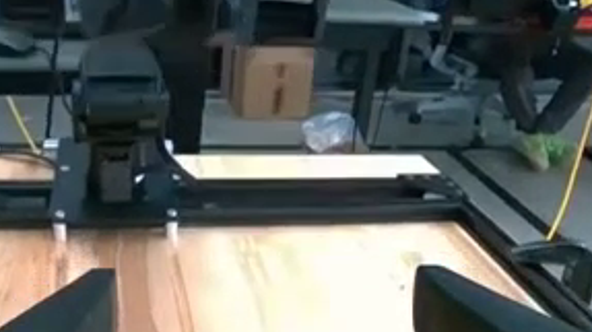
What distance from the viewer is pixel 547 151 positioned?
315.4cm

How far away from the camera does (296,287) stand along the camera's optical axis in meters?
0.57

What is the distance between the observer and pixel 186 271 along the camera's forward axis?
1.886 ft

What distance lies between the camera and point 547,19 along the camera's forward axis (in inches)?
91.17

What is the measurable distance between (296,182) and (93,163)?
0.23 meters

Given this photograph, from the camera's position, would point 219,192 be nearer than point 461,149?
Yes

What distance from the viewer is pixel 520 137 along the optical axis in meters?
3.28

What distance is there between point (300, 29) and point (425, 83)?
3.34 meters

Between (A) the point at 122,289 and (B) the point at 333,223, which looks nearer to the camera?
(A) the point at 122,289

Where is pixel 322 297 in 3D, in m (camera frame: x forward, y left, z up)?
(0.568, -0.021, -0.111)

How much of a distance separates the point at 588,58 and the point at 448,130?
2.252ft

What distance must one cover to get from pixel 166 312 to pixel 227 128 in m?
2.60

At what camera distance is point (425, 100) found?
139.18 inches

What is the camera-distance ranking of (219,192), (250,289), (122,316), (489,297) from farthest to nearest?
(219,192) → (250,289) → (122,316) → (489,297)

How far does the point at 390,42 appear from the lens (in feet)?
3.53

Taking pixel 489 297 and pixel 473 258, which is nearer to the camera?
pixel 489 297

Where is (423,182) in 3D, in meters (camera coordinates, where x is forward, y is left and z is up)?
(0.773, -0.140, -0.019)

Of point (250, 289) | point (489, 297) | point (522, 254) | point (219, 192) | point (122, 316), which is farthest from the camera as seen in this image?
point (219, 192)

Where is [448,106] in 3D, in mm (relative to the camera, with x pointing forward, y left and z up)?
(3493, -755, 301)

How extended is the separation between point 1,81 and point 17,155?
0.21 m

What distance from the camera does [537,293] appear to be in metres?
0.61

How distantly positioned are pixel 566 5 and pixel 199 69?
5.418ft

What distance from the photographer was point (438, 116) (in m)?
3.47
